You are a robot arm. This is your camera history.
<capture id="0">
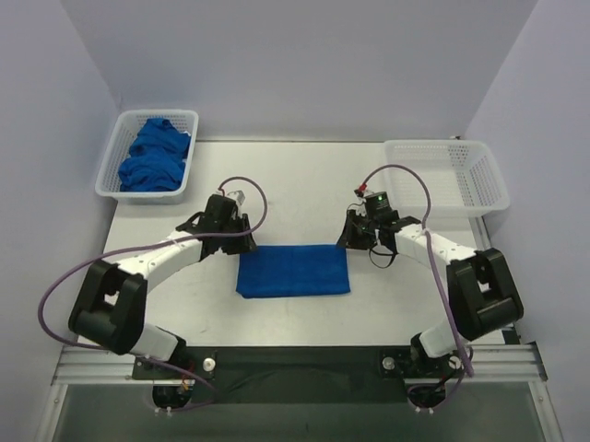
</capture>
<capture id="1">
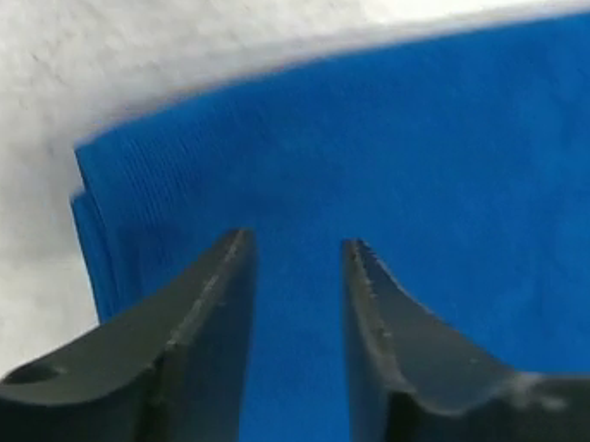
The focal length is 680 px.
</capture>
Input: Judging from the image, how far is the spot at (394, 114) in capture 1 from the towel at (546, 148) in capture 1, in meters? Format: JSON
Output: {"estimate_m": 0.064}
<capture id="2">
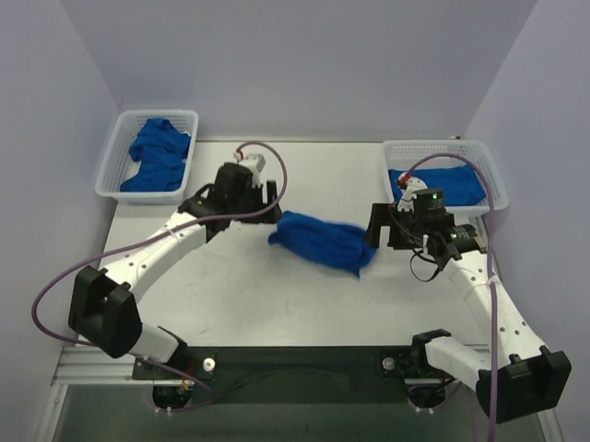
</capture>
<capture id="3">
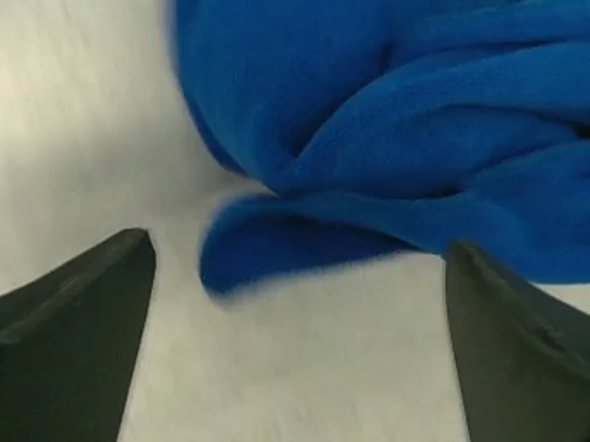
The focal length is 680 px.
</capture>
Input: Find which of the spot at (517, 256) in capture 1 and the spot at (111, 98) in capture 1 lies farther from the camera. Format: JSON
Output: {"estimate": "spot at (517, 256) in capture 1"}
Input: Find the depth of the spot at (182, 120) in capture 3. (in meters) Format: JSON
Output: {"estimate_m": 0.313}
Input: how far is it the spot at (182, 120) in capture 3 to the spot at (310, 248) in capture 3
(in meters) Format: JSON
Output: {"estimate_m": 0.095}
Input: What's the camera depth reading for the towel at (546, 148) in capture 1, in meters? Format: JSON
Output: {"estimate_m": 0.224}
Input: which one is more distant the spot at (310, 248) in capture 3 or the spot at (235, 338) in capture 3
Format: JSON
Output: {"estimate": "spot at (235, 338) in capture 3"}
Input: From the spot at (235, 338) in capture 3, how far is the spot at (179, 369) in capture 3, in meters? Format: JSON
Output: {"estimate_m": 0.029}
